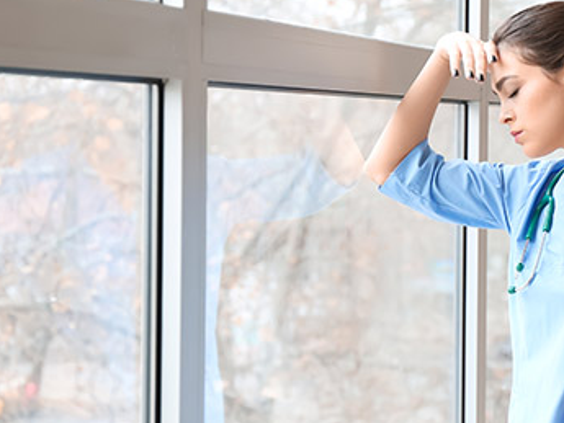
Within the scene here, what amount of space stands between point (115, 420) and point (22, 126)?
32cm

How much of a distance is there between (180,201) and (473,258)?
0.85 meters

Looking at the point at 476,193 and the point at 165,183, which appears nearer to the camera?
the point at 165,183

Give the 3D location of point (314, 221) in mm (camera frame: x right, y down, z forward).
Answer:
(45, 13, 1409)

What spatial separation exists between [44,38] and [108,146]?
0.59 feet

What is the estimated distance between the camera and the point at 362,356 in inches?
60.3

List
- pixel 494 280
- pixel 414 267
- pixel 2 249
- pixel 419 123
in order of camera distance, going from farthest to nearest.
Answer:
pixel 494 280 → pixel 414 267 → pixel 419 123 → pixel 2 249

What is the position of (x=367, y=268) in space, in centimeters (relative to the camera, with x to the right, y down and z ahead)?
(13, 9, 154)

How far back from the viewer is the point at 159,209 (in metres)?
1.09

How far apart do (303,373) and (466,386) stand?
512 mm

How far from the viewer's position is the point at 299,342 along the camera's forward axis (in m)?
1.39

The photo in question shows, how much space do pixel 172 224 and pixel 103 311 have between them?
0.37ft

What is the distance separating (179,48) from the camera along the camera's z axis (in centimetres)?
105

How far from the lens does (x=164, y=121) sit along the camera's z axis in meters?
1.07

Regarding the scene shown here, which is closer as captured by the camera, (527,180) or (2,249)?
(2,249)

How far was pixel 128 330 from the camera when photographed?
1.08 m

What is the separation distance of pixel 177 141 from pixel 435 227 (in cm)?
77

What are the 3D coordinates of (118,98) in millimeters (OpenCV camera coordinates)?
(-162, -112, 1035)

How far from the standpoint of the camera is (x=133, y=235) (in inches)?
42.4

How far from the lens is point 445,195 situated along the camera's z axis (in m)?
1.42

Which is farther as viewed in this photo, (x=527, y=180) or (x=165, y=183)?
(x=527, y=180)

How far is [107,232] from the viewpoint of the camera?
3.41 ft

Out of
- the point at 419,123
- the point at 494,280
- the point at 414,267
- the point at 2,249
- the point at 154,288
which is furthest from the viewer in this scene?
the point at 494,280
